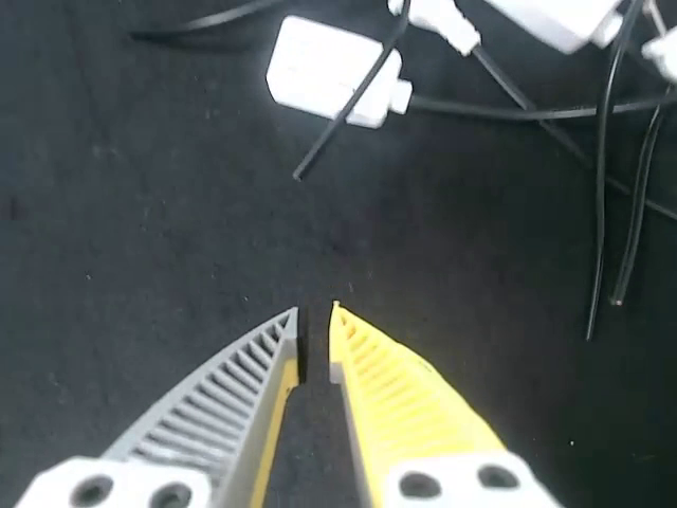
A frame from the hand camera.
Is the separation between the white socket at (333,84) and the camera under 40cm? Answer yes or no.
yes

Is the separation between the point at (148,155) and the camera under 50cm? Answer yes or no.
yes

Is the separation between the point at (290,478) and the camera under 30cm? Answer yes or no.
yes

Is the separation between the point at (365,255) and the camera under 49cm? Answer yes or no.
yes

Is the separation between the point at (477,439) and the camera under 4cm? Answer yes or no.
no

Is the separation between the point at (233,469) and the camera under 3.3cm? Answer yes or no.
no

